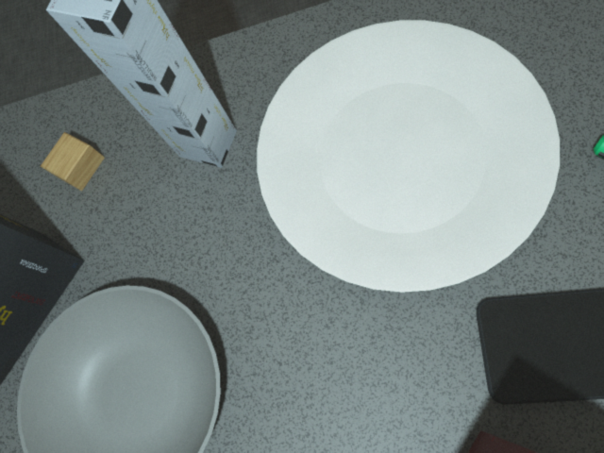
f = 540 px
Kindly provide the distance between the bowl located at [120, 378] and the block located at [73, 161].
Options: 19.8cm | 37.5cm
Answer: 19.8cm
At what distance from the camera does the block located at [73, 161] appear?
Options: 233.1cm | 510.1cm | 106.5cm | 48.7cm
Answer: 48.7cm
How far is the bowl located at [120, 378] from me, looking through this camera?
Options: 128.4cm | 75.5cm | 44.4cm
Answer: 44.4cm
